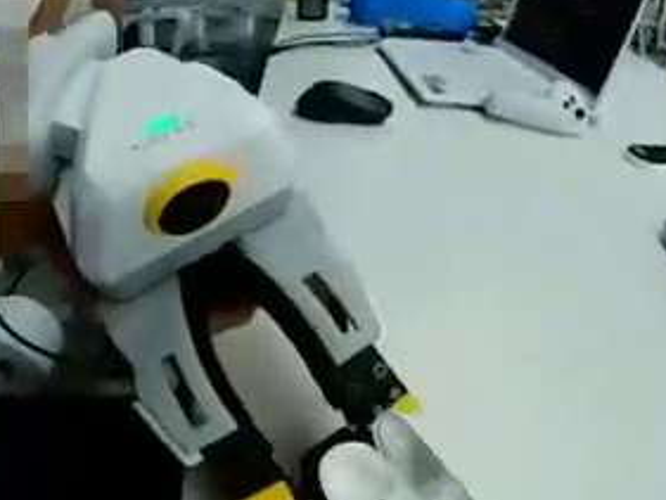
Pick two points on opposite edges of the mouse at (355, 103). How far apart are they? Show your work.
Actual span: about 9.6 cm
Endpoints: (300, 99), (393, 107)
Apparent span = sqrt((393 - 300)^2 + (107 - 99)^2) = 93 px
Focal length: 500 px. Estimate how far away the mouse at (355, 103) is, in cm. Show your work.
Distance from the camera = focal length * actual span / apparent span = 500 * 9.6 / 93 = 51.6 cm
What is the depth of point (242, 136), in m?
0.123
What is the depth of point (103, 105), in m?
0.111
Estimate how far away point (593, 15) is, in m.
0.585
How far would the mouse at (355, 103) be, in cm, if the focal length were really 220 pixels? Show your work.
Distance from the camera = focal length * actual span / apparent span = 220 * 9.6 / 93 = 22.7 cm
